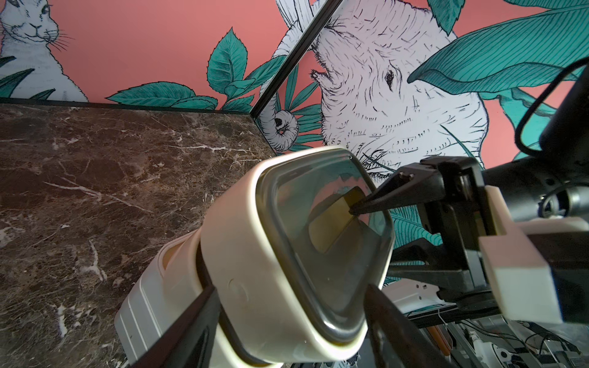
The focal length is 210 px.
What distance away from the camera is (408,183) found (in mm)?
171

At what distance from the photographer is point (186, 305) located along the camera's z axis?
147mm

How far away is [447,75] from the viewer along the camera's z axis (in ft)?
1.914

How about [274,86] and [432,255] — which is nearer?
[432,255]

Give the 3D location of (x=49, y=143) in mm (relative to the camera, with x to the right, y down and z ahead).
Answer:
(-449, -61, 386)

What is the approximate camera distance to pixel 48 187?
352 millimetres

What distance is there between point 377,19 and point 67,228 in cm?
90.0

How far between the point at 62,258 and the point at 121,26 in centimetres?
42.3

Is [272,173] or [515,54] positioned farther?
[515,54]

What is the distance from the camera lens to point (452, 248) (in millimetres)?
170

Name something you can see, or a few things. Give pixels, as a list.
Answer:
- grey lid (321, 235)

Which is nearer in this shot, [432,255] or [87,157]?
[432,255]

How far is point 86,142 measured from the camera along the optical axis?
1.405 feet

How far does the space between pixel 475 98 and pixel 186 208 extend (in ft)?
2.630

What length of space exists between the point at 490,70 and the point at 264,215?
738 millimetres

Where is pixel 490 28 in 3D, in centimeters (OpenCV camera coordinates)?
(50.7, -35.3, 51.9)

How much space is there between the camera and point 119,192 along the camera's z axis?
0.417m

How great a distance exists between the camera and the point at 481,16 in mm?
523
